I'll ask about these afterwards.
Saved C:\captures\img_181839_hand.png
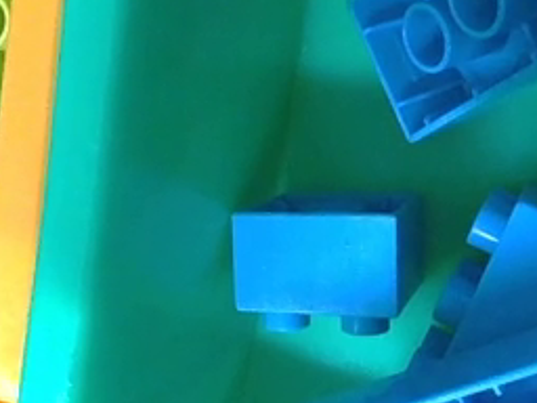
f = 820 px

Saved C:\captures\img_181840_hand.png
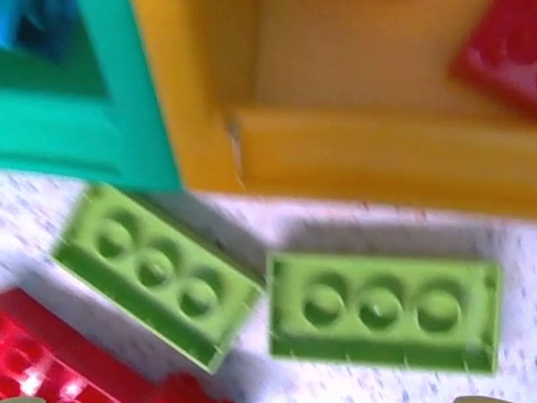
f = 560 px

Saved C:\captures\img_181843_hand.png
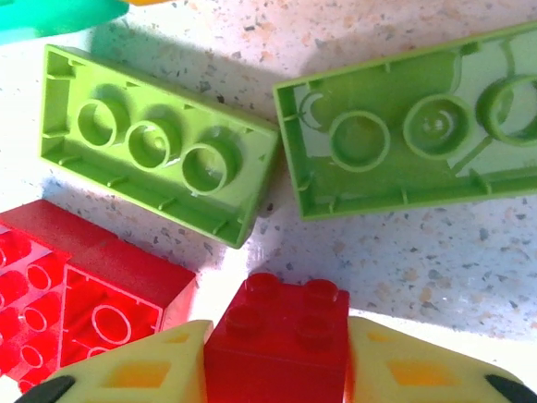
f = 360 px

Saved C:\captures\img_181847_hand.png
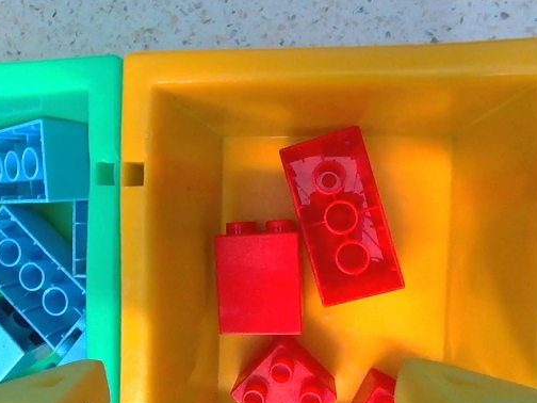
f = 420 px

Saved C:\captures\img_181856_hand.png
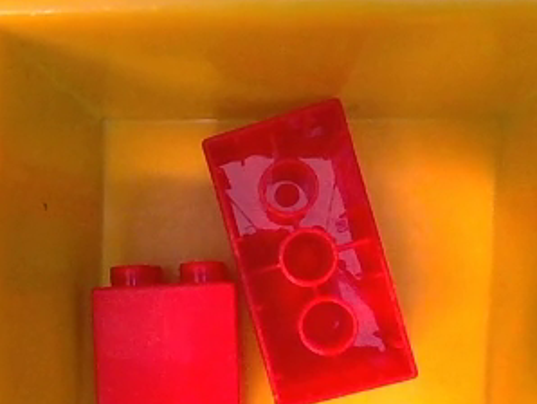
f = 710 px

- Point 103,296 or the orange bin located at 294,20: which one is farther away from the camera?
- Point 103,296.
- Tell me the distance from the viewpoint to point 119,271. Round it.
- 16 centimetres.
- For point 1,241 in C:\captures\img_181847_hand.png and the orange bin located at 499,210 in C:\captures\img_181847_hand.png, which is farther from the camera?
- Point 1,241 in C:\captures\img_181847_hand.png.
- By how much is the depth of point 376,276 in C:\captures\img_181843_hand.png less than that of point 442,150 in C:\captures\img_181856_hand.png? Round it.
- 9 centimetres.
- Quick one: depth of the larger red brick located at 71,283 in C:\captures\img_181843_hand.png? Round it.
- 10 centimetres.
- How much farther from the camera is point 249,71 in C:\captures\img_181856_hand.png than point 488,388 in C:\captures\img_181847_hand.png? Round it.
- 7 centimetres.
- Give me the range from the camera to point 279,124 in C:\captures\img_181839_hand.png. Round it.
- 18 centimetres.
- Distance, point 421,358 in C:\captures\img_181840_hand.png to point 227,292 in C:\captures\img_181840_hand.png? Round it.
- 6 centimetres.
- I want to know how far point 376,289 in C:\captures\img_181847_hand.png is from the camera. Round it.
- 16 centimetres.
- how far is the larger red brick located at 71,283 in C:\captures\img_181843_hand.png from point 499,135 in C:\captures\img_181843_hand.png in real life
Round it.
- 11 centimetres.
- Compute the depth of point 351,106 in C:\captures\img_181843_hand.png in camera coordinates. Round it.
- 8 centimetres.
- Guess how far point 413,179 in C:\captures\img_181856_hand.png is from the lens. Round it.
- 18 centimetres.
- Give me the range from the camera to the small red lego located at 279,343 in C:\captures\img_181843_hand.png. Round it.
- 8 centimetres.
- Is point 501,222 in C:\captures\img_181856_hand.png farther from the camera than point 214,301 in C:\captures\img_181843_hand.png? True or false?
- True.
